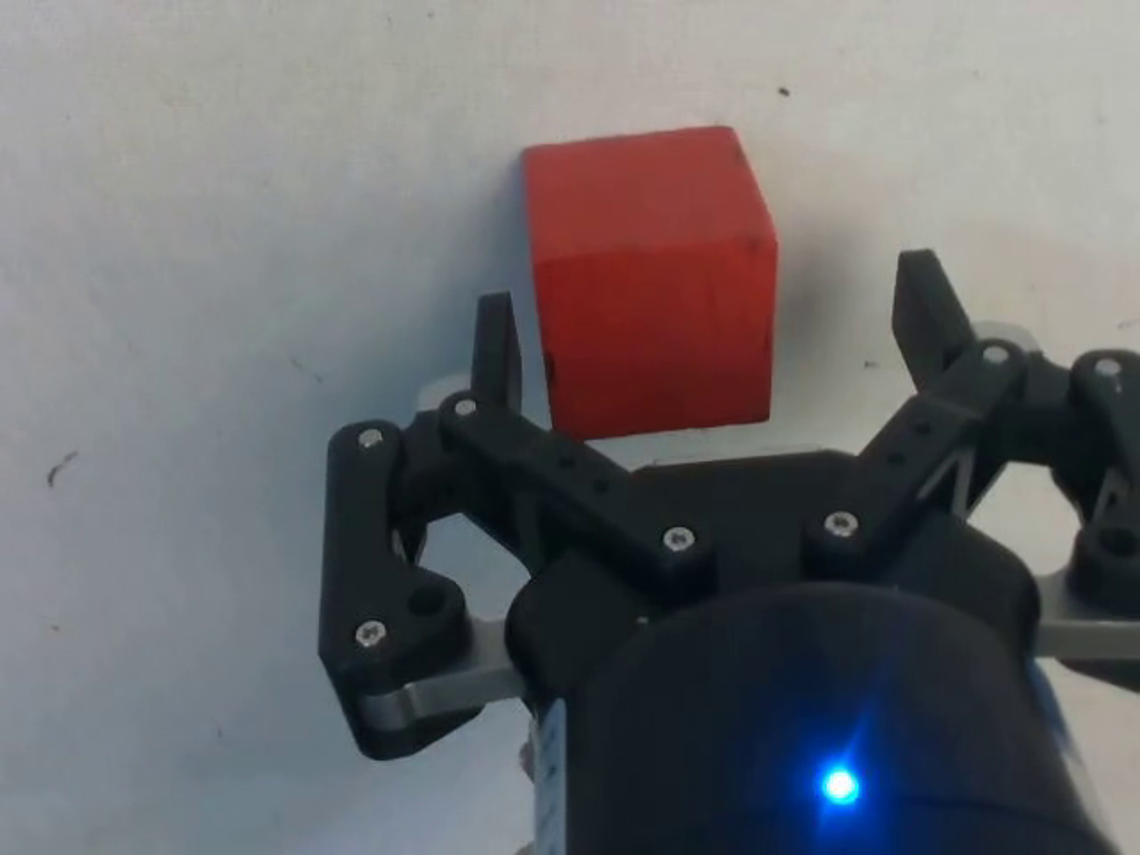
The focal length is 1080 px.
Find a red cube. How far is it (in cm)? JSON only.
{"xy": [652, 278], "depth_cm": 21.1}
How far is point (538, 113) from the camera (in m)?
0.24
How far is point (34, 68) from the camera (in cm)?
23.1
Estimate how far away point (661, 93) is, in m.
0.24
